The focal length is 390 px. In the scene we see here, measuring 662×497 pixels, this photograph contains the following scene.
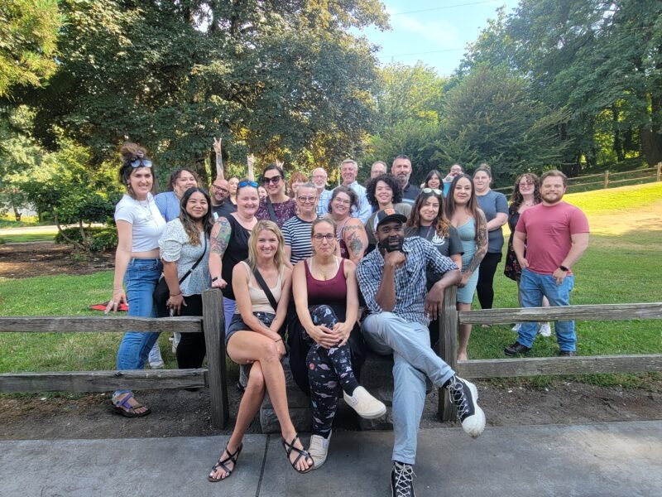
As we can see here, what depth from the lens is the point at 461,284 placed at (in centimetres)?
398

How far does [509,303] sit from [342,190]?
3983 mm

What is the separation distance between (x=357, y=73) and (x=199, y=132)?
6.41 metres

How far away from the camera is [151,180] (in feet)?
11.5

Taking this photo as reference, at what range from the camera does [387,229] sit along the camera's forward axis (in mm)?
3080

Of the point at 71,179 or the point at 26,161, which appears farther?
the point at 26,161

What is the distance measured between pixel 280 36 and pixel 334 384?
547 inches

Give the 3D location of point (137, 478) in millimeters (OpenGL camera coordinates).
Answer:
(-1301, -1546, -2617)

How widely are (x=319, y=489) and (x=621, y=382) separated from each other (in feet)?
10.5

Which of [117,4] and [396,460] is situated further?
[117,4]

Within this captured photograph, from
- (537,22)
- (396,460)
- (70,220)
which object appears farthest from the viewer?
(537,22)

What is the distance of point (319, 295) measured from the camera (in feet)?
10.1

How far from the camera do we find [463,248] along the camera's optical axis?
159 inches

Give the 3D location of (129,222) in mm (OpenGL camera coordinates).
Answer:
(-1744, 226, -3363)

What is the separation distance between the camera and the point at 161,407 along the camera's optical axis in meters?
3.59

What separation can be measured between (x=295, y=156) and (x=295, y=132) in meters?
1.92

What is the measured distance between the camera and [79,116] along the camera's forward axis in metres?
12.4

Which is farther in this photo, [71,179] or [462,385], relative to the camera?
[71,179]

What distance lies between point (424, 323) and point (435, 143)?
78.6 feet

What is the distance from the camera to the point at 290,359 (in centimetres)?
297

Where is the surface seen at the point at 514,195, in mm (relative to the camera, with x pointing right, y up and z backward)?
(2533, 726, -5371)

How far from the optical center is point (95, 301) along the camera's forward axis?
7.09 metres

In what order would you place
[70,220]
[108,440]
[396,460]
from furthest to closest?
[70,220] > [108,440] > [396,460]
